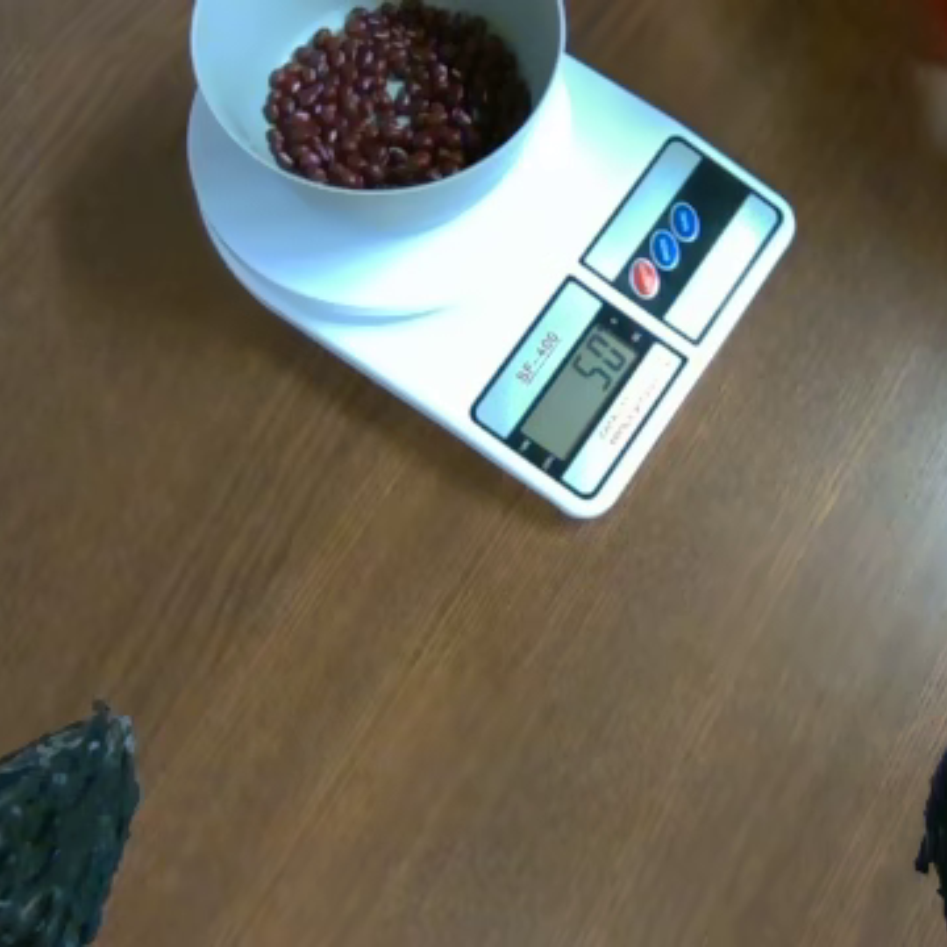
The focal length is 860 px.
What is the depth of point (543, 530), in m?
0.326
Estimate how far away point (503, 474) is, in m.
0.330
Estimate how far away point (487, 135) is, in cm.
30.3
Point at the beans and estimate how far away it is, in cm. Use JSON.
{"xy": [393, 96], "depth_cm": 31.2}
